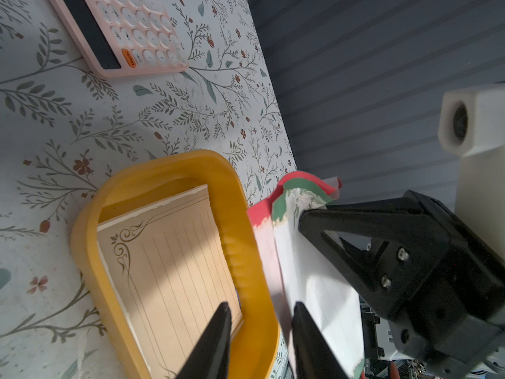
Nudging the pink calculator located at <121, 29> sideways with fingers on its left side in the camera's view: away from the gripper or toward the gripper? toward the gripper
With respect to the pink calculator located at <121, 29>, does a rightward slide of the gripper in the camera image move it away from it or toward it? away from it
